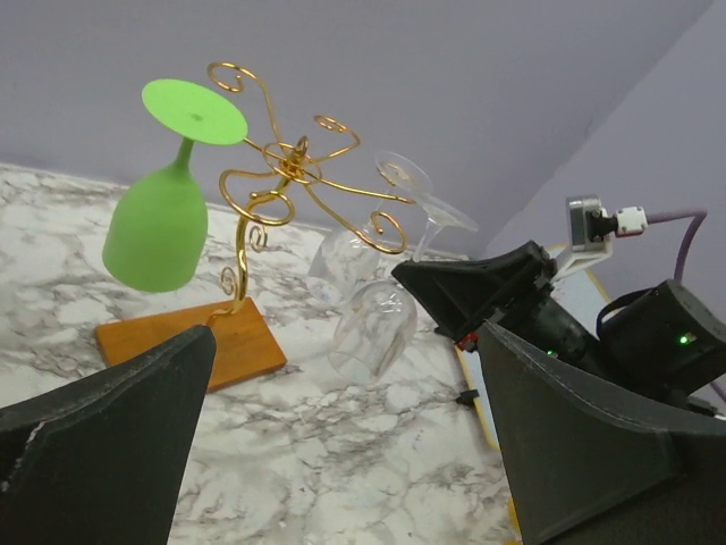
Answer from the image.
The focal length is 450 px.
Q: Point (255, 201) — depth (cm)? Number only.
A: 44.2
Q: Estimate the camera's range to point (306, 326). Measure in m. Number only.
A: 0.716
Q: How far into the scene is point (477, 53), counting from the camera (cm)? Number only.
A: 72.6
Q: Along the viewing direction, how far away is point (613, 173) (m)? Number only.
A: 0.906
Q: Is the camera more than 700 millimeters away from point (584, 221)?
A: no
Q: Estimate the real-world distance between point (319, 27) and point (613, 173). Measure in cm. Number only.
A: 65.4
